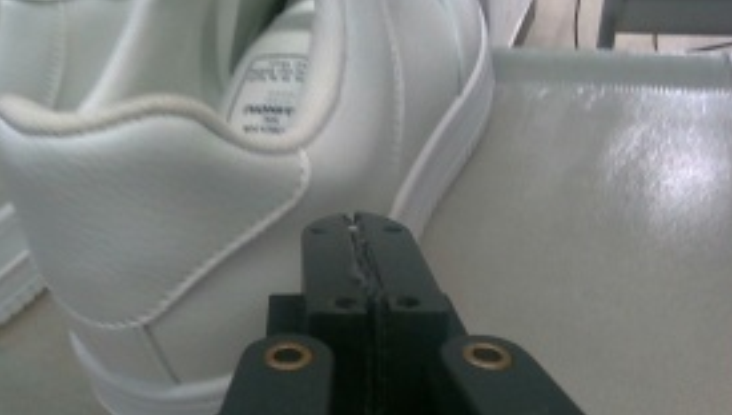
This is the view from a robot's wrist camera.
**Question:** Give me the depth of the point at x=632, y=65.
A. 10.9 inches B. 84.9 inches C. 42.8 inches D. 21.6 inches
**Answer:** A. 10.9 inches

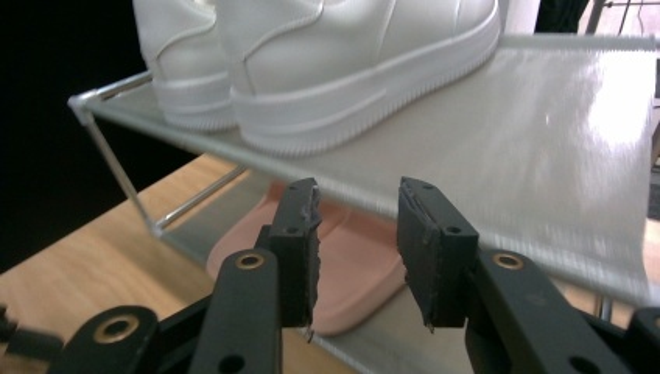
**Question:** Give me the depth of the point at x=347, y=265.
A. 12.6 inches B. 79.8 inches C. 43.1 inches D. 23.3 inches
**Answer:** A. 12.6 inches

